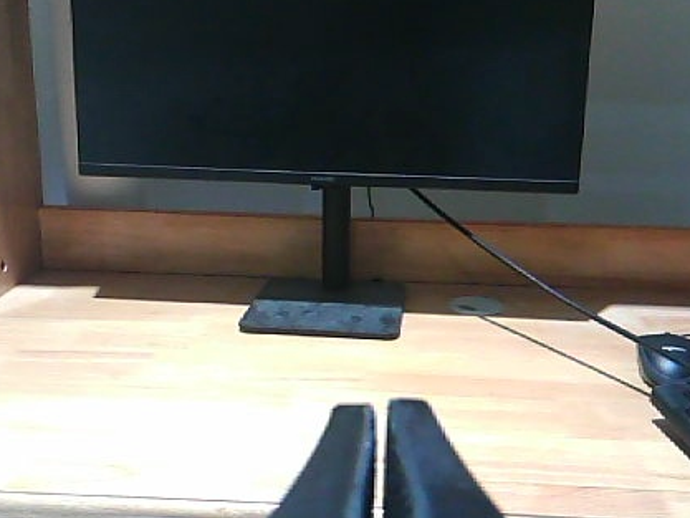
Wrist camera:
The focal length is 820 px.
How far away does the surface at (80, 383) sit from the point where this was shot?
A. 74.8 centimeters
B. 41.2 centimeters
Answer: A. 74.8 centimeters
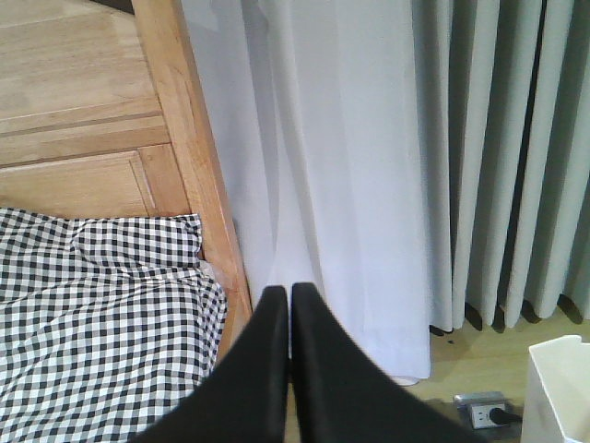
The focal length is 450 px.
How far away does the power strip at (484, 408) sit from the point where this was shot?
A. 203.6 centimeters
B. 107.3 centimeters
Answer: B. 107.3 centimeters
